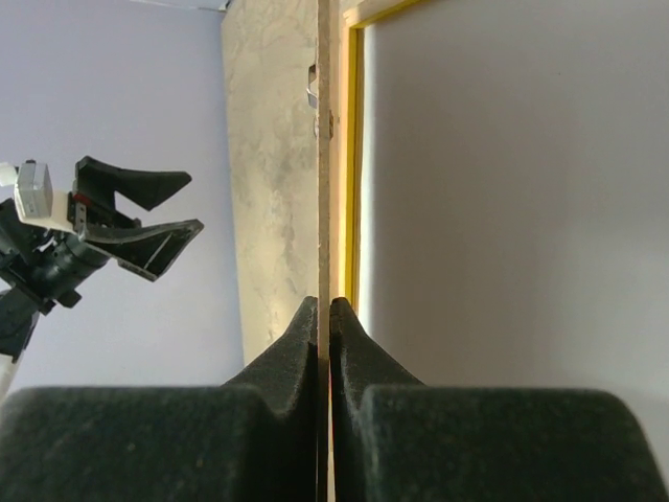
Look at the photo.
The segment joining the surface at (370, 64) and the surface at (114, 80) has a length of 59.4 centimetres.
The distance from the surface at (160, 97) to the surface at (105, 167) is 34.8 centimetres.
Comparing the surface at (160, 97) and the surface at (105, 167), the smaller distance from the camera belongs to the surface at (105, 167).
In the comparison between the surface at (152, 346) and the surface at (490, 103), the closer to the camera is the surface at (490, 103).
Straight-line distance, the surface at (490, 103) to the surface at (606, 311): 13.6 centimetres.
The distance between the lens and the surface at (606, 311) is 22.1 centimetres.
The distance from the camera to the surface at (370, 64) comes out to 38.9 centimetres.
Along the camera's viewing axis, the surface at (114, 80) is 79.0 centimetres out.
